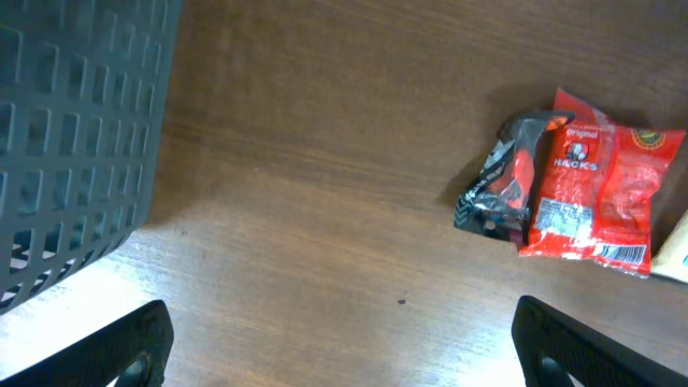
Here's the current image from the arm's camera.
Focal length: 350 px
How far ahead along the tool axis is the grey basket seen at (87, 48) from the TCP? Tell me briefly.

Something like 6.7 inches.

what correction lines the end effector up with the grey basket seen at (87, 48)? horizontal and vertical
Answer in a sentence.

That's 6.6 inches to the left and 2.3 inches up.

